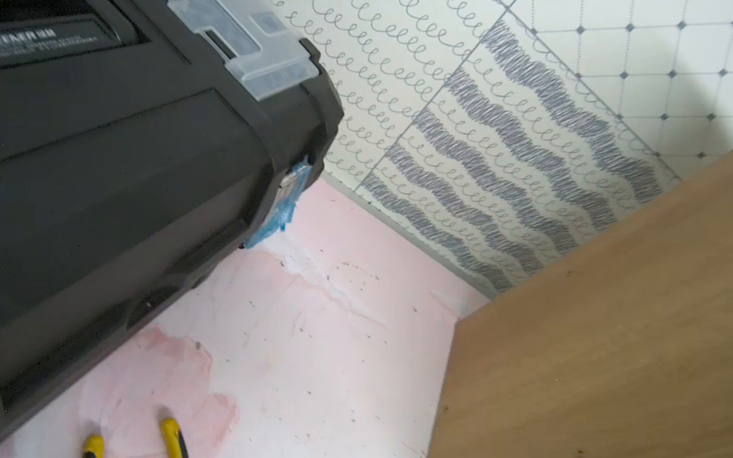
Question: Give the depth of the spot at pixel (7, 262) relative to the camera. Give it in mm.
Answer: It's 134 millimeters away.

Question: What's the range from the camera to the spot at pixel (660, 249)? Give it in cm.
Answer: 35.6 centimeters.

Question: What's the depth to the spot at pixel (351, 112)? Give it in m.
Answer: It's about 0.546 meters away.

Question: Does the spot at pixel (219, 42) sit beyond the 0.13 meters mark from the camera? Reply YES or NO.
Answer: YES

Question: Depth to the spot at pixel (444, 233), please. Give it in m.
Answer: Its depth is about 0.635 meters.

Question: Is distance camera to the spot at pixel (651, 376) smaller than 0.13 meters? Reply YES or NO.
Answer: NO

